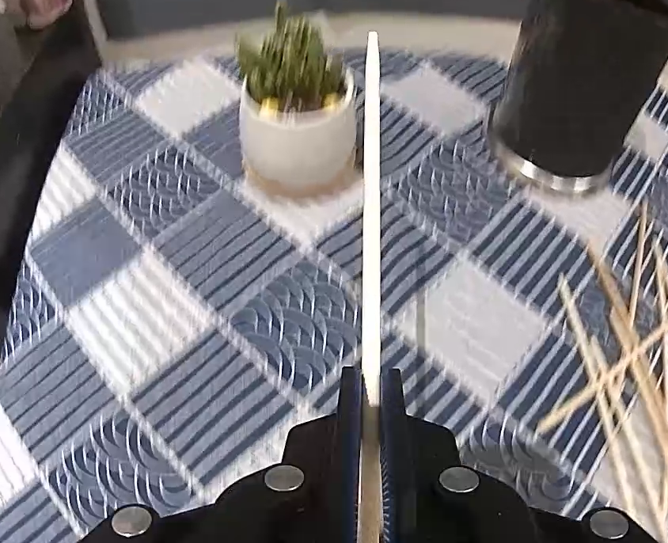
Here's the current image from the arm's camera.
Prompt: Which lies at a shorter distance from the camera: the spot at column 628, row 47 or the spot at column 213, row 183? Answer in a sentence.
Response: Comparing how far the spot at column 628, row 47 and the spot at column 213, row 183 are from the camera, the nearer is the spot at column 628, row 47.

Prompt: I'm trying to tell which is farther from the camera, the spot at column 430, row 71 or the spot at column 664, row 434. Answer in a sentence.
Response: Of the spot at column 430, row 71 and the spot at column 664, row 434, the one farther from the camera is the spot at column 430, row 71.

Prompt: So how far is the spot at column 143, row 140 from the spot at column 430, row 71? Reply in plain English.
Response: Straight-line distance, the spot at column 143, row 140 to the spot at column 430, row 71: 260 millimetres.

